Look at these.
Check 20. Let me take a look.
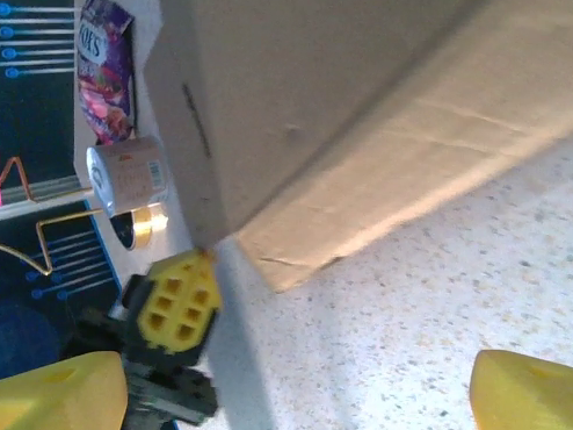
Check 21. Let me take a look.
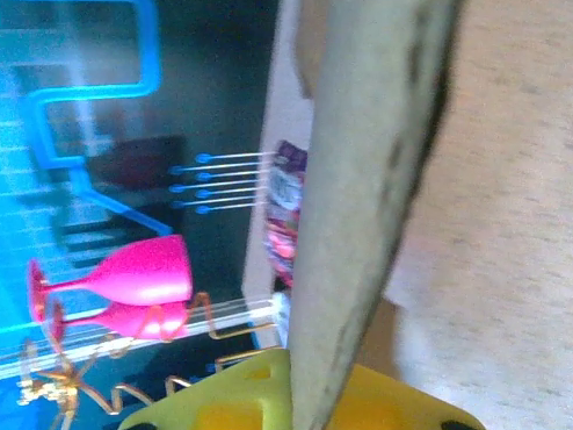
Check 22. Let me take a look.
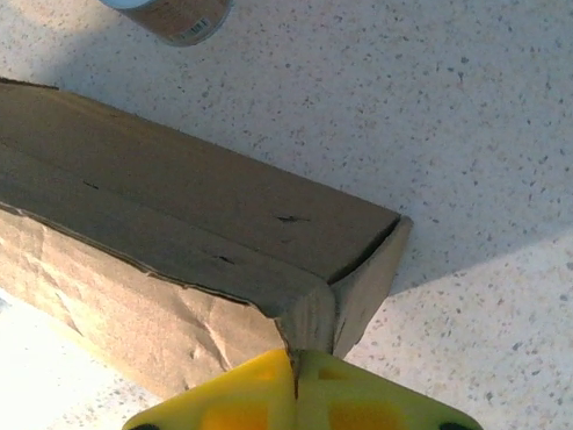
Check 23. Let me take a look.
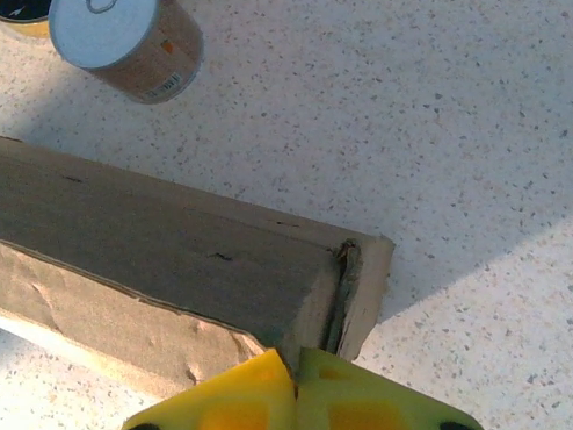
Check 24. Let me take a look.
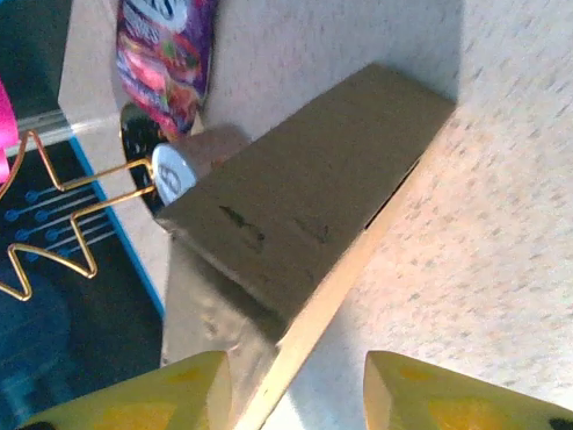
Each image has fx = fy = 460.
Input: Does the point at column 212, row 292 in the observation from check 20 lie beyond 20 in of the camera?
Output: no
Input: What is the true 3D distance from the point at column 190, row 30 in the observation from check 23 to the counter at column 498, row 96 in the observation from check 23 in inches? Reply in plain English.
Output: A string stretched from the point at column 190, row 30 in the observation from check 23 to the counter at column 498, row 96 in the observation from check 23 would measure 7.8 in.
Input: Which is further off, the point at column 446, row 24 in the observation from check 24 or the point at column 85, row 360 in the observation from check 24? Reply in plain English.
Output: When the point at column 446, row 24 in the observation from check 24 and the point at column 85, row 360 in the observation from check 24 are compared by camera distance, the farther is the point at column 85, row 360 in the observation from check 24.
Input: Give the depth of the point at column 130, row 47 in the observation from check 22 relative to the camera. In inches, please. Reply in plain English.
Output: The point at column 130, row 47 in the observation from check 22 appears at a camera distance of 13.5 in.
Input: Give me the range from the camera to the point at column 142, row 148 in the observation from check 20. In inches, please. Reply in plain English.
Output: Seen from the camera, the point at column 142, row 148 in the observation from check 20 lies at a depth of 18.2 in.
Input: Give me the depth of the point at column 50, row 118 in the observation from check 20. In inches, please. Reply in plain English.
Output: Measured from the camera, the point at column 50, row 118 in the observation from check 20 is 30.2 in away.
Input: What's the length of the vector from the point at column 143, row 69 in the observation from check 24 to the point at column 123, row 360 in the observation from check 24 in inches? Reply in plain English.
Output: Measured in 3D, the distance from the point at column 143, row 69 in the observation from check 24 to the point at column 123, row 360 in the observation from check 24 is 21.2 in.
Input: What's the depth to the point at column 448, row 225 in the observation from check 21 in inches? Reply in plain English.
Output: From where the picture was taken, the point at column 448, row 225 in the observation from check 21 is about 11.5 in away.
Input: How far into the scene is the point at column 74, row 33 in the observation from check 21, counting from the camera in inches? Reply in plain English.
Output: The range from the camera to the point at column 74, row 33 in the observation from check 21 is 18.5 in.
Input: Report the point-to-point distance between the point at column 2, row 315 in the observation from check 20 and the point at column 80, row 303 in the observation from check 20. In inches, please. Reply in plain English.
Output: From the point at column 2, row 315 in the observation from check 20 to the point at column 80, row 303 in the observation from check 20 it is 5.1 in.
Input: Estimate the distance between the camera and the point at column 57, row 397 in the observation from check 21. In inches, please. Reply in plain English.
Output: The range from the camera to the point at column 57, row 397 in the observation from check 21 is 20.3 in.
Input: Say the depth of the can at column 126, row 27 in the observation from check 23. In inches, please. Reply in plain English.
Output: Along the camera's viewing axis, the can at column 126, row 27 in the observation from check 23 is 10.4 in out.
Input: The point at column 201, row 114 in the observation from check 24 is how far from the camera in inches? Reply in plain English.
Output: The camera sees the point at column 201, row 114 in the observation from check 24 at a depth of 16.5 in.
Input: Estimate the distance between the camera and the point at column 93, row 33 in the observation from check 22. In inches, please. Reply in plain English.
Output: The distance between the camera and the point at column 93, row 33 in the observation from check 22 comes out to 13.9 in.
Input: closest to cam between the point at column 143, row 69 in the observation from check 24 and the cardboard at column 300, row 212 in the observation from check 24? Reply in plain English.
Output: For the point at column 143, row 69 in the observation from check 24 versus the cardboard at column 300, row 212 in the observation from check 24, closer to the camera is the cardboard at column 300, row 212 in the observation from check 24.
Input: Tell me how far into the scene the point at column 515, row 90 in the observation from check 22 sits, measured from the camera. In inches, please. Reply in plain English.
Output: The estimated depth of the point at column 515, row 90 in the observation from check 22 from the camera is 10.0 in.
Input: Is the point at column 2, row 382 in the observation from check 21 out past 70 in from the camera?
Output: no
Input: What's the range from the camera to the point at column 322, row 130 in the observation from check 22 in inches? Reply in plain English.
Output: The range from the camera to the point at column 322, row 130 in the observation from check 22 is 11.4 in.
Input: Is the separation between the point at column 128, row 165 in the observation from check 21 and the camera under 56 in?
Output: yes
